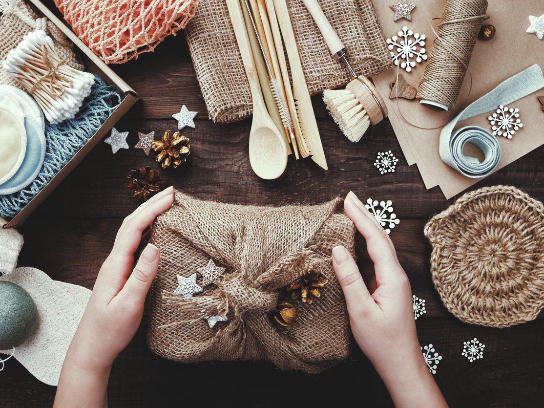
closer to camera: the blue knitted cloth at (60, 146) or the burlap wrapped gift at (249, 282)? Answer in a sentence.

That would be the burlap wrapped gift.

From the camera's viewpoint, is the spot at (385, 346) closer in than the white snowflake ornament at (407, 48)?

yes

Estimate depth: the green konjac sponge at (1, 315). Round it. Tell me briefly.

20 in or so.

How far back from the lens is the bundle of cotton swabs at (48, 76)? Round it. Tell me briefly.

About 19 in.

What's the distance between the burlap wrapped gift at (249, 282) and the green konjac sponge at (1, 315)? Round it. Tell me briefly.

Approximately 10 in.

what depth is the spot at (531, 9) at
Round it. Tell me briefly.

Estimated at 21 in.

